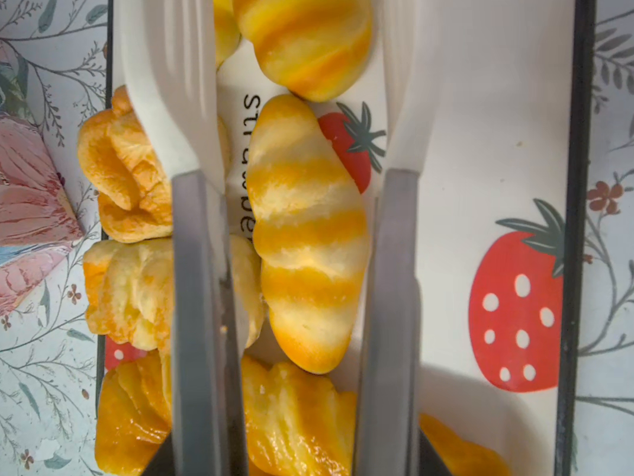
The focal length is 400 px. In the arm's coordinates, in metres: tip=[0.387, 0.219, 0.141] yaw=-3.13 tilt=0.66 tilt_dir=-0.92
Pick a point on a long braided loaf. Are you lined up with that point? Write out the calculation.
Long braided loaf: at (287, 441)
Where the gripper would land if it went straight down: (293, 428)
Offset right in the image ~ -0.044 m
Offset up in the image ~ -0.050 m
Image right, in the arm's axes = (cos(yaw), sin(yaw)) = (cos(-3.13), sin(-3.13)) = (-1.000, -0.012)
Image up, in the arm's axes = (-sin(yaw), cos(yaw)) = (0.012, -1.000)
Move = offset right * image right + offset up * image up = -0.044 * (-1.000, -0.012) + (-0.050) * (0.012, -1.000) = (0.043, 0.051) m
New position = tip + move = (0.387, 0.219) + (0.043, 0.051) = (0.430, 0.270) m
Distance to move = sqrt(0.043**2 + 0.051**2) = 0.067 m
Lined up (within 0.02 m)? 0.067 >= 0.02, so no
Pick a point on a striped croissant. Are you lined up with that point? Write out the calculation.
Striped croissant: at (308, 230)
Where the gripper would land if it went straight down: (293, 428)
Offset right in the image ~ -0.031 m, ignoring height (the point only appears right of the landing spot because of the viewpoint)
Offset up in the image ~ 0.042 m
Image right, in the arm's axes = (cos(yaw), sin(yaw)) = (cos(-3.13), sin(-3.13)) = (-1.000, -0.012)
Image up, in the arm's axes = (-sin(yaw), cos(yaw)) = (0.012, -1.000)
Move = offset right * image right + offset up * image up = -0.031 * (-1.000, -0.012) + 0.042 * (0.012, -1.000) = (0.032, -0.042) m
New position = tip + move = (0.387, 0.219) + (0.032, -0.042) = (0.419, 0.177) m
Distance to move = sqrt(0.032**2 + (-0.042)**2) = 0.053 m
Lined up (within 0.02 m)? 0.053 >= 0.02, so no
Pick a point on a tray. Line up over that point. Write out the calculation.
Tray: at (515, 102)
Where the gripper would land if it went straight down: (293, 428)
Offset right in the image ~ 0.057 m
Offset up in the image ~ 0.097 m
Image right, in the arm's axes = (cos(yaw), sin(yaw)) = (cos(-3.13), sin(-3.13)) = (-1.000, -0.012)
Image up, in the arm's axes = (-sin(yaw), cos(yaw)) = (0.012, -1.000)
Move = offset right * image right + offset up * image up = 0.057 * (-1.000, -0.012) + 0.097 * (0.012, -1.000) = (-0.056, -0.098) m
New position = tip + move = (0.387, 0.219) + (-0.056, -0.098) = (0.331, 0.121) m
Distance to move = sqrt((-0.056)**2 + (-0.098)**2) = 0.113 m
Already lined up (within 0.02 m)? 0.113 >= 0.02, so no
